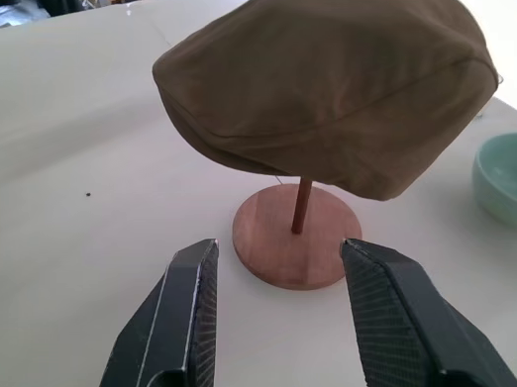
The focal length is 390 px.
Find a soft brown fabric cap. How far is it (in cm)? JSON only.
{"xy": [344, 91], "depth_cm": 22.2}
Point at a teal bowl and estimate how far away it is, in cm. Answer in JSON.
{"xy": [498, 195], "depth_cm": 41.2}
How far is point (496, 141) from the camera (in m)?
0.459
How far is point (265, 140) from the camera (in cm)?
23.4
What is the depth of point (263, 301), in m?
0.386
